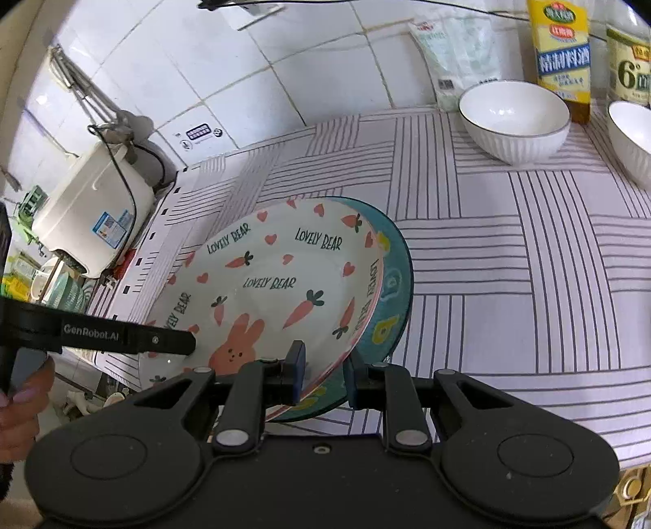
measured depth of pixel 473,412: 6.3 cm
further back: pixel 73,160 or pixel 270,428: pixel 73,160
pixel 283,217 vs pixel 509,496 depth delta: 19.0 cm
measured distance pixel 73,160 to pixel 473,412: 98.1 cm
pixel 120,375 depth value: 35.4 cm
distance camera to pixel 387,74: 34.7 cm
